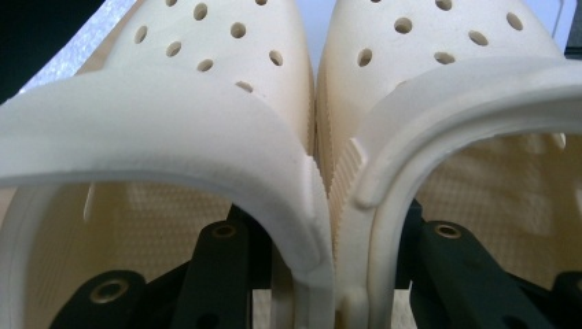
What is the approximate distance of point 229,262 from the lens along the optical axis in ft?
0.203

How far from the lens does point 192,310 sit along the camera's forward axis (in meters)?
0.050

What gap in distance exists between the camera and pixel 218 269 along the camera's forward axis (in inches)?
2.35

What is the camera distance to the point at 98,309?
0.168ft

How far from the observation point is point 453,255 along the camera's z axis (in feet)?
0.206

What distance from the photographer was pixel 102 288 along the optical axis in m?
0.057

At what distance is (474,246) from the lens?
2.60 inches
